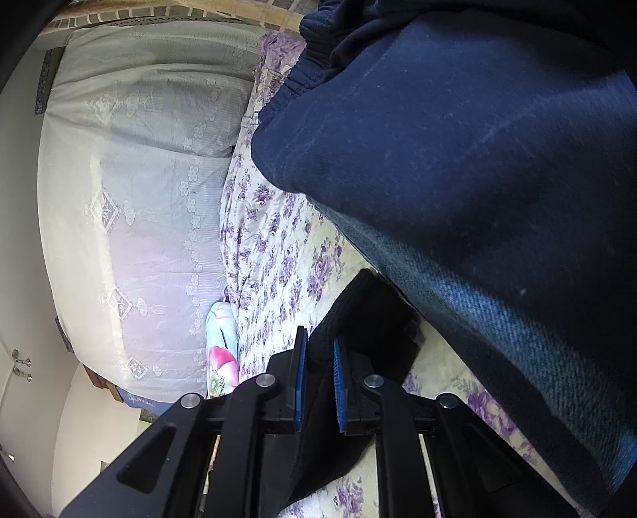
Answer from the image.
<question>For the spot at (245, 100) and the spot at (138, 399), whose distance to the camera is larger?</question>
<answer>The spot at (138, 399)</answer>
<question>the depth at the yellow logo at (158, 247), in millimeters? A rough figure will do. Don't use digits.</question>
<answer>Not in frame</answer>
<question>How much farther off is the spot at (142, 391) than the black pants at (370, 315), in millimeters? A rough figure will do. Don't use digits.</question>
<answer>Nine hundred sixty-five millimetres</answer>
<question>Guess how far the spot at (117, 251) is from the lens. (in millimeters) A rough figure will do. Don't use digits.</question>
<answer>Seven hundred thirty-nine millimetres</answer>
